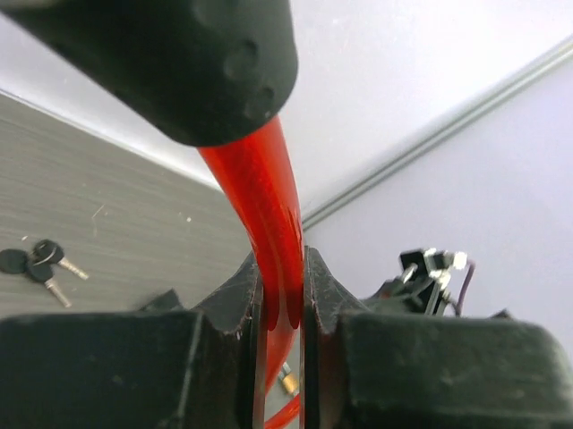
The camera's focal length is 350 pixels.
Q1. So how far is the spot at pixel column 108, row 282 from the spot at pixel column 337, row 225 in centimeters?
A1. 63.7 centimeters

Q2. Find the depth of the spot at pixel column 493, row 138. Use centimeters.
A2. 77.5 centimeters

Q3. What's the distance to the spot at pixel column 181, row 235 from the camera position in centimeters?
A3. 57.3 centimeters

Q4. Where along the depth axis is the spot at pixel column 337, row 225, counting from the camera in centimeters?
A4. 95.2 centimeters

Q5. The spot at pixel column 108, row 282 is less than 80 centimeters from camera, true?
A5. yes

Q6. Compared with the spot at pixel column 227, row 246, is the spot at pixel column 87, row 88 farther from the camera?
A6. no

